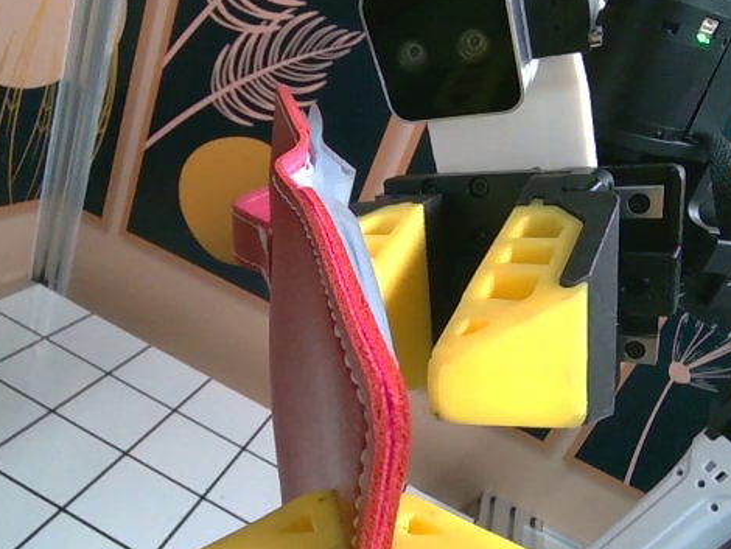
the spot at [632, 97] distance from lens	23.4cm.
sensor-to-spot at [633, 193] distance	18.2cm.
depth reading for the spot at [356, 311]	7.6cm.
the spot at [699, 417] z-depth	74.2cm.
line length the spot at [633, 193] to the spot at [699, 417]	67.7cm.
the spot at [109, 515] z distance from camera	58.4cm.
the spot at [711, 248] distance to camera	25.4cm.
